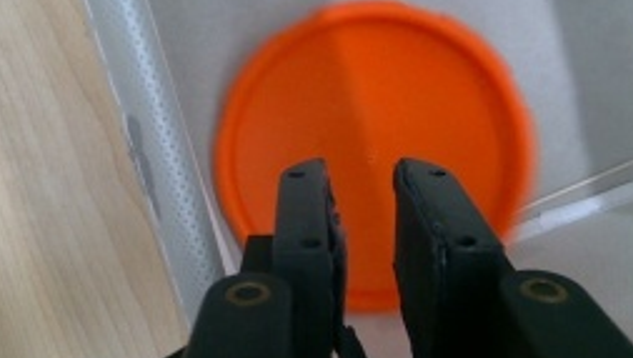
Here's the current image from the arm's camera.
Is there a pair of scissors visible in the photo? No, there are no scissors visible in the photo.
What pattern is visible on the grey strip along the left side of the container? The strip is covered with a pattern of small, closely spaced dots.
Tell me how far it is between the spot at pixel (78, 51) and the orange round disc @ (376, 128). 0.15 meters
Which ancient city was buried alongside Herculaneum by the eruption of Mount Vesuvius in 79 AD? Pompeii
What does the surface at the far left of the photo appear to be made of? It appears to be made of light-coloured wood or a wood-effect material.
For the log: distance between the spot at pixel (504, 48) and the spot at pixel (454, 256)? 0.25 meters
